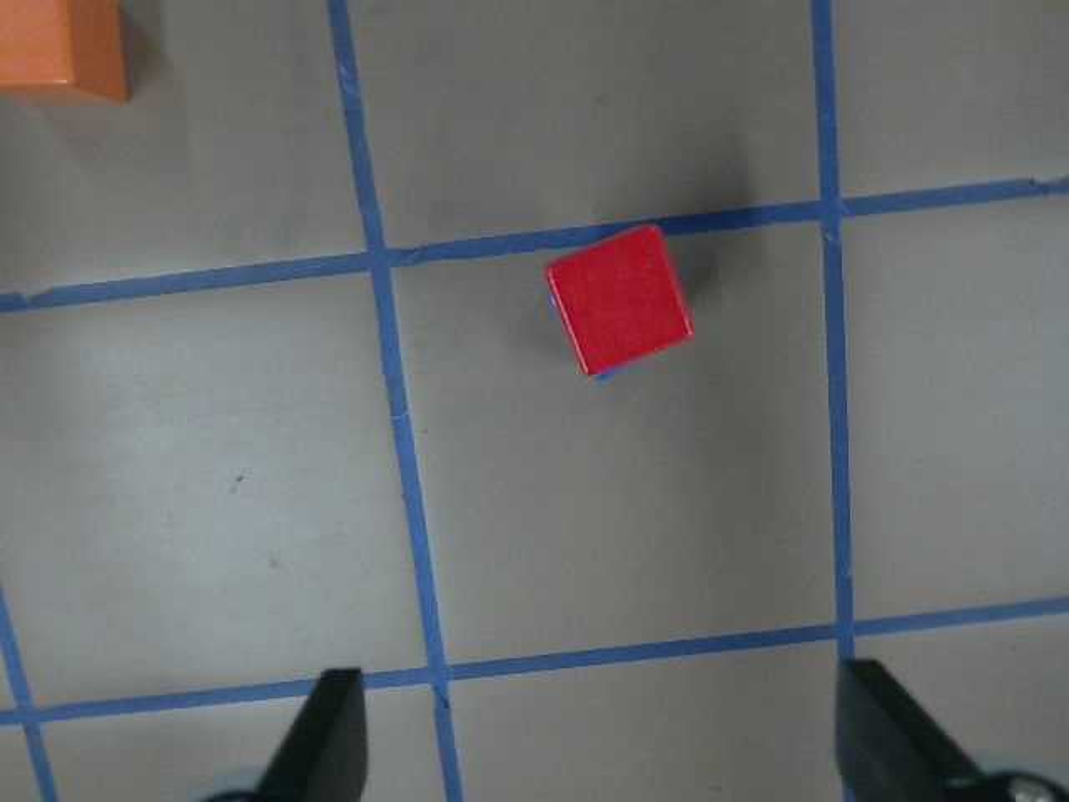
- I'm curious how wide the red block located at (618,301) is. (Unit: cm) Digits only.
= 4.9
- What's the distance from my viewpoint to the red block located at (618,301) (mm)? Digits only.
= 318
